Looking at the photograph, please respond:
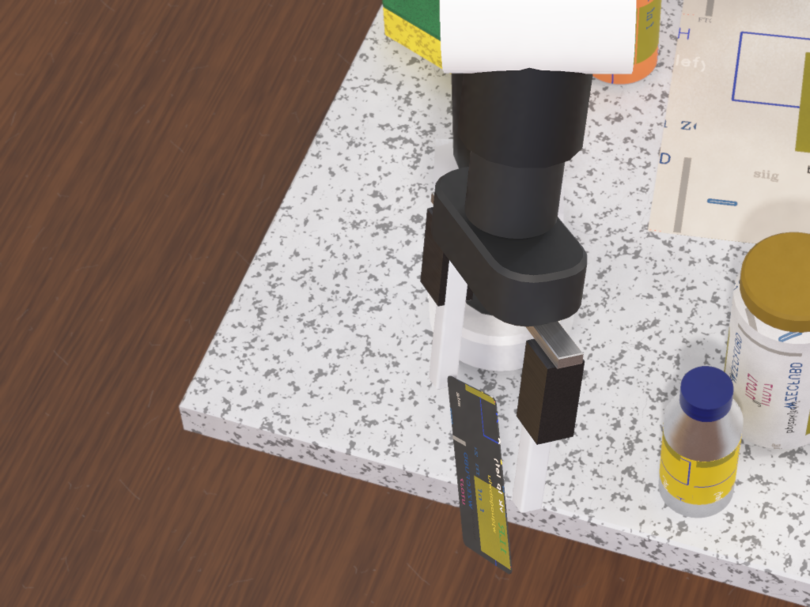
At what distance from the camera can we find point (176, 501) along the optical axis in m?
2.081

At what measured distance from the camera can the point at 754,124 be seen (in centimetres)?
152.4

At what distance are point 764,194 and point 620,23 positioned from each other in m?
0.632

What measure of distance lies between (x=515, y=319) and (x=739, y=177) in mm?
582

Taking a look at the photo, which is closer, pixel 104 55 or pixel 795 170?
pixel 795 170

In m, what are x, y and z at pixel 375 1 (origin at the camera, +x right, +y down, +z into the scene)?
(-0.033, -0.331, 2.459)

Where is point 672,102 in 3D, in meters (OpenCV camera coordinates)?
(0.184, -0.138, 1.540)

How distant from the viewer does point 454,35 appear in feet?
2.895

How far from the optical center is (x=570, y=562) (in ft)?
6.638

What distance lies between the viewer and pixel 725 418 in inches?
50.24

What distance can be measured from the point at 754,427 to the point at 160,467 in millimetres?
877

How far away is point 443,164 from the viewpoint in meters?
1.314

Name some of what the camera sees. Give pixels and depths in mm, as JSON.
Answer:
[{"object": "bottle", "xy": [701, 444], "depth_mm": 1280}]

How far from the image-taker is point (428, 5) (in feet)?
5.110

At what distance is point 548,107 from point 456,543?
1.169 m

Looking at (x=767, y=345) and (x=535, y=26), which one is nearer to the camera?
(x=535, y=26)

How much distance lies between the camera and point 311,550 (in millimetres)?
2043
